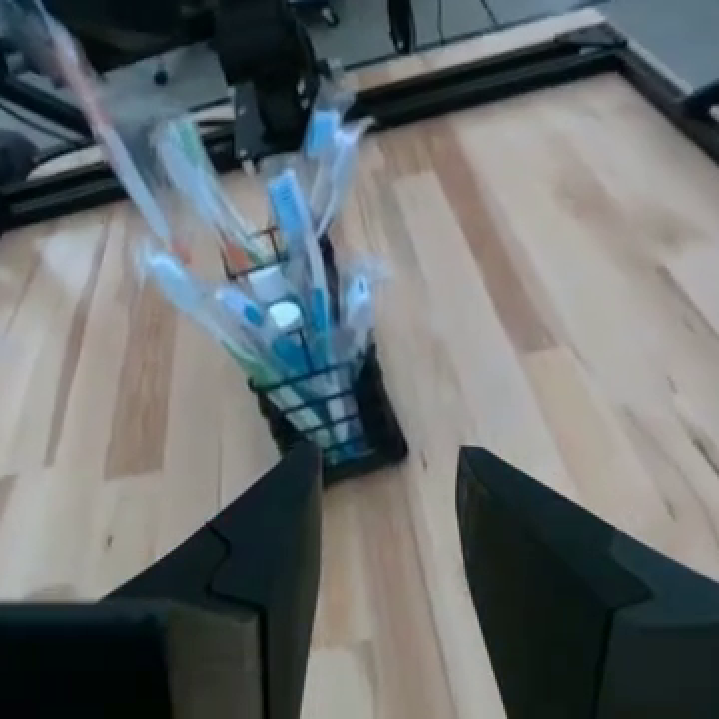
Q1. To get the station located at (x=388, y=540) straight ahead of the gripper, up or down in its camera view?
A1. Down

